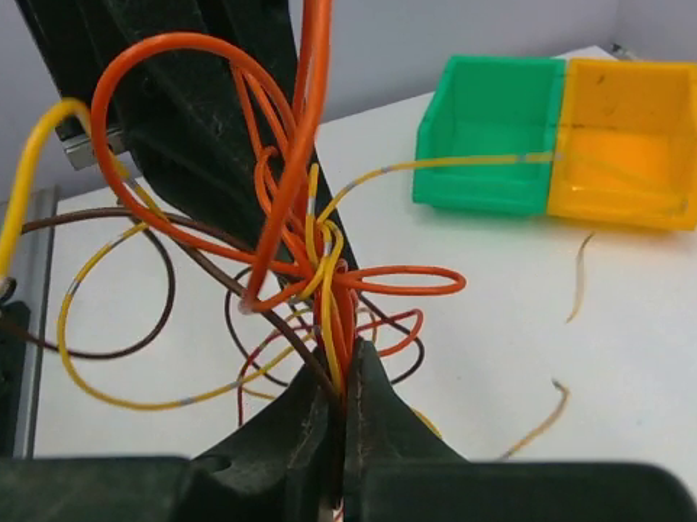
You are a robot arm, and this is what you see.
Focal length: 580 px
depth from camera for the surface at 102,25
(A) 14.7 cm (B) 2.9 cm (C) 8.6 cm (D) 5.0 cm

(A) 14.7 cm

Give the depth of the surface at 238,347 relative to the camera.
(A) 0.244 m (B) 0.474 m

(B) 0.474 m

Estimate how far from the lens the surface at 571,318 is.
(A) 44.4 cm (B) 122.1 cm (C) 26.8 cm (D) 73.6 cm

(A) 44.4 cm

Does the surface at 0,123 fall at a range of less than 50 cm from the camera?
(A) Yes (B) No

(B) No

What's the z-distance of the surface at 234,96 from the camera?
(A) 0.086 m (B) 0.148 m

(B) 0.148 m

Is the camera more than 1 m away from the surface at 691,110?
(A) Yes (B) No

(B) No

